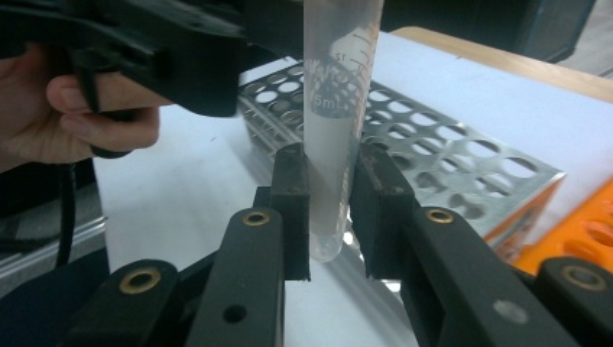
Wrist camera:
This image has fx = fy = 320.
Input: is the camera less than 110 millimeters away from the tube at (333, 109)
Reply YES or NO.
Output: YES.
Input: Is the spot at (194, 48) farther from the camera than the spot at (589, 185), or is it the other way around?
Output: spot at (589, 185)
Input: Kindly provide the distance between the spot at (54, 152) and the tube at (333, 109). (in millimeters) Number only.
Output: 191
